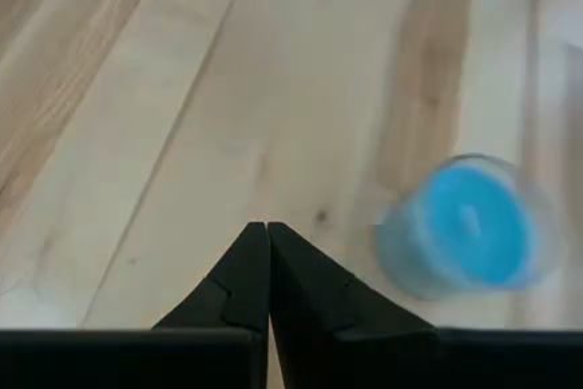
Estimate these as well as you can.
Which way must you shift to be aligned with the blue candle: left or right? Right.
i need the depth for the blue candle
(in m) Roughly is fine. 0.16 meters.
